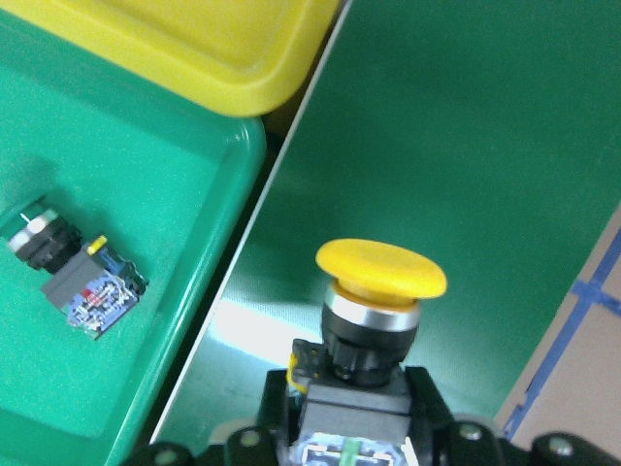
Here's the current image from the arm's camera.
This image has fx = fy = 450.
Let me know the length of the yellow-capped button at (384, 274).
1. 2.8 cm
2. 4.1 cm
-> 2. 4.1 cm
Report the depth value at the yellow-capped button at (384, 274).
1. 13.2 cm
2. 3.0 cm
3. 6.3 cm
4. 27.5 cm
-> 1. 13.2 cm
